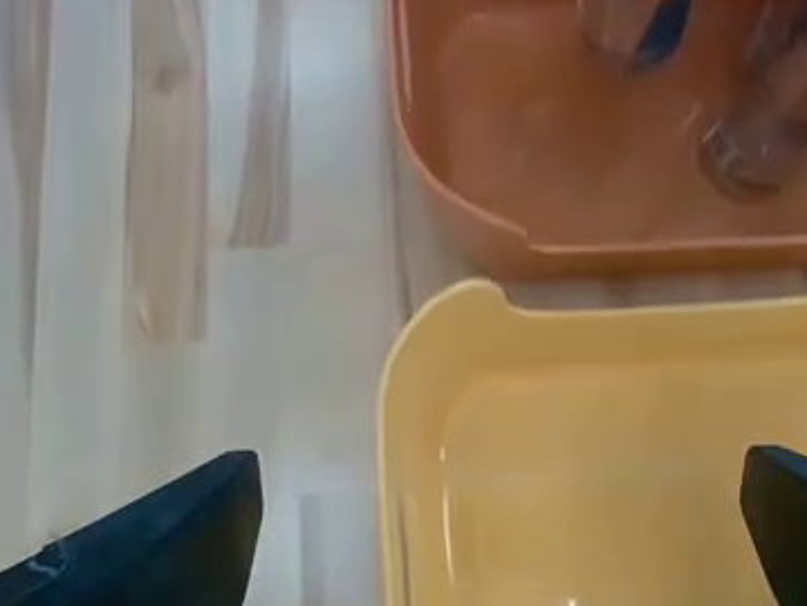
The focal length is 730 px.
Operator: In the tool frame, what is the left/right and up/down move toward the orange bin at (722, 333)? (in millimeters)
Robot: right by 112 millimetres and down by 45 millimetres
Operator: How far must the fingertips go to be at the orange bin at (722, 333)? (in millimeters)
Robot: 247 millimetres
